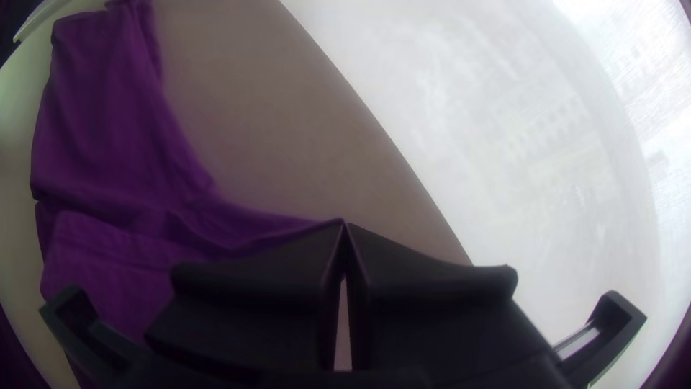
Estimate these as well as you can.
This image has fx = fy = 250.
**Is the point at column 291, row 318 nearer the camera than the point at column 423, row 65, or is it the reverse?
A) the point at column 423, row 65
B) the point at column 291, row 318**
B

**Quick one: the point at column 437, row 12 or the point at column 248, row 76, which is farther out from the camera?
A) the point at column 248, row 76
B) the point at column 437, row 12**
B

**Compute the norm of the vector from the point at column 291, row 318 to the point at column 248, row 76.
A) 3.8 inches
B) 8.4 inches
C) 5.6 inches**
B

